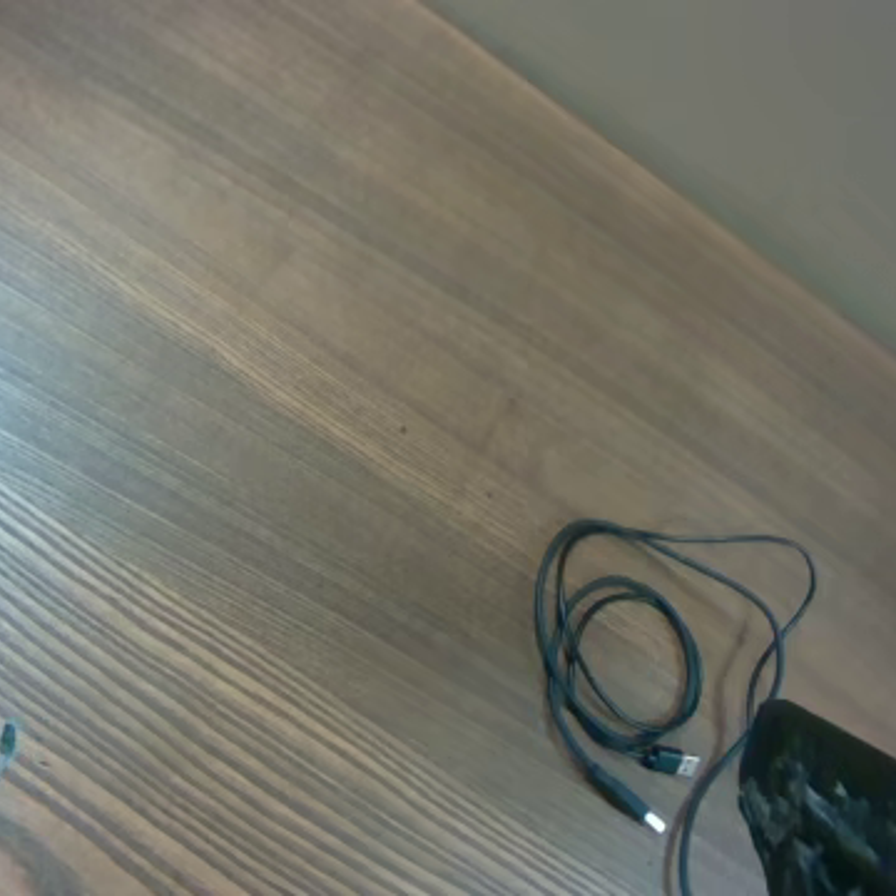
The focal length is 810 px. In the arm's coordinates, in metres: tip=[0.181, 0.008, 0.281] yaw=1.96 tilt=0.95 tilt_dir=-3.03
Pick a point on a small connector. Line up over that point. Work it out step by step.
Small connector: at (663, 760)
Spot straight below the gripper: (120, 799)
Error right in the picture ≈ 0.292 m
Error up in the picture ≈ 0.024 m
Picture right, in the arm's axes = (cos(yaw), sin(yaw)) = (cos(1.96), sin(1.96)) = (-0.379, 0.925)
Picture up, in the arm's axes = (-sin(yaw), cos(yaw)) = (-0.925, -0.379)
Move = error right × picture right + error up × picture up = 0.292 × (-0.379, 0.925) + 0.024 × (-0.925, -0.379) = (-0.133, 0.261) m
Target = tip + move = (0.181, 0.008) + (-0.133, 0.261) = (0.048, 0.269) m
Length of the move = √((-0.133)² + 0.261²) = 0.293 m
Already lined up (within 0.02 m)? 0.293 ≥ 0.02, so no
